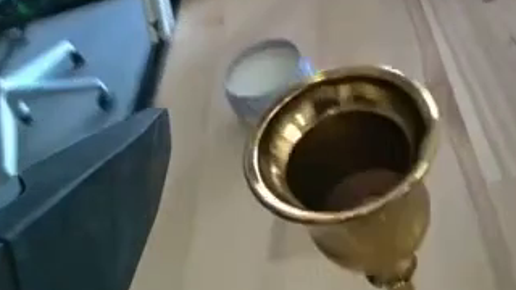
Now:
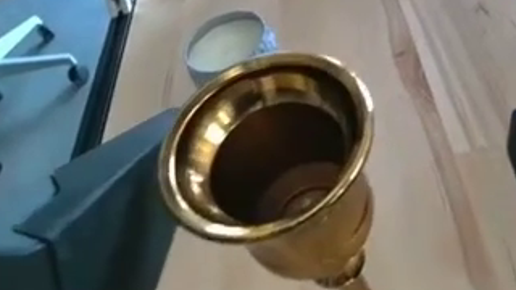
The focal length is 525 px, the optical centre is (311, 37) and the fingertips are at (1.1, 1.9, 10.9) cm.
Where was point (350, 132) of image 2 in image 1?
[414, 140]
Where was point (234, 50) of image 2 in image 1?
[271, 76]
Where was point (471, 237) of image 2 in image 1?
[503, 261]
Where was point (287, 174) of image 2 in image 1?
[349, 179]
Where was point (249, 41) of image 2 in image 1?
[285, 67]
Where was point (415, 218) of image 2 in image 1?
[447, 243]
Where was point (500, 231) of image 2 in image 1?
out of view
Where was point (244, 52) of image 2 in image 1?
[281, 77]
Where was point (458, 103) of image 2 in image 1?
[490, 134]
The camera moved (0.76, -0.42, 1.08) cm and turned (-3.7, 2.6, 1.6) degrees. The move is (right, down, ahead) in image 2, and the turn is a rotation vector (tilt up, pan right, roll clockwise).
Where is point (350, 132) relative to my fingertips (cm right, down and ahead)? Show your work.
Match in image 1: (414, 140)
Lens distortion: small
With the camera's turn undone = (414, 140) rotated by (3.7, -2.6, -1.6) degrees = (391, 102)
Disparity in x = 391 − 350 = 41 px
Pixels from centre = 391 − 311 = 80 px
Depth = (focal length × move right − pixels from centre × move ahead) ÷ disparity = (525 × 0.76 − 80 × 1.08) ÷ 41 = (399 − 86.4) ÷ 41 = 312.6 ÷ 41 = 7.6 cm
Right of the camera = (x − centre x) × depth ÷ focal length = (350 − 311) × 7.6 ÷ 525 = 0.6 cm
Down from the camera = (y − centre y) × depth ÷ focal length = (132 − 37) × 7.6 ÷ 525 = 1.4 cm
From the fingertips = (right, down, depth) − fingertips = (0.6, 1.4, 7.6) − (1.1, 1.9, 10.9) = (-0.5, -0.5, -3.3) cm
If I closed now, would that point be between the fingertips? maybe
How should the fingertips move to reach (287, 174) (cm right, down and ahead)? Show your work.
Match in image 1: (349, 179)
Lens distortion: small
With the camera's turn undone = (349, 179) rotated by (3.7, -2.6, -1.6) degrees = (328, 142)
Disparity in x = 328 − 287 = 41 px
Pixels from centre = 328 − 311 = 17 px
Depth = (focal length × move right − pixels from centre × move ahead) ÷ disparity = (525 × 0.76 − 17 × 1.08) ÷ 41 = (399 − 18.36) ÷ 41 = 380.64 ÷ 41 = 9.3 cm
Right of the camera = (x − centre x) × depth ÷ focal length = (287 − 311) × 9.3 ÷ 525 = -0.4 cm
Down from the camera = (y − centre y) × depth ÷ focal length = (174 − 37) × 9.3 ÷ 525 = 2.4 cm
From the fingertips = (right, down, depth) − fingertips = (-0.4, 2.4, 9.3) − (1.1, 1.9, 10.9) = (-1.5, 0.5, -1.6) cm
If I closed now, would that point be between the fingertips? yes
